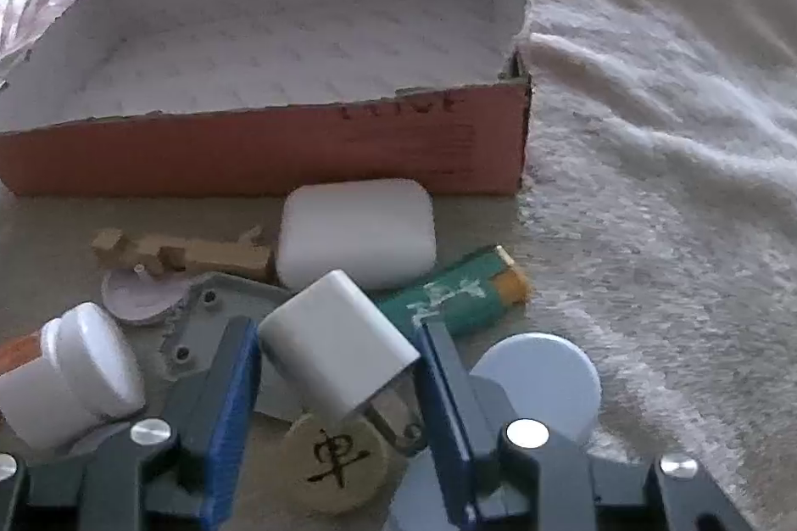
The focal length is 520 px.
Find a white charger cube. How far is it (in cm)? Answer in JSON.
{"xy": [333, 351], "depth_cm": 10.7}
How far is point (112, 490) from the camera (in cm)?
6.3
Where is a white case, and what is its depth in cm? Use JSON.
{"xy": [359, 232], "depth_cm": 17.6}
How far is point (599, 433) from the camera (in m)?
0.13
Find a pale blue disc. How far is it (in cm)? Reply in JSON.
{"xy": [541, 377], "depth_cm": 13.4}
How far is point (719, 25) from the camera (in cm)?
24.4
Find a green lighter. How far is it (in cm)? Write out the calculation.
Location: (456, 292)
Opposite edges: (441, 268), (469, 336)
Apparent size = √((469 - 441)² + (336 - 268)²) = 74 px
Physical size ≈ 2.4 cm
Distance = focal length × physical size / apparent size = 520 × 2.4 / 74 = 16.9 cm
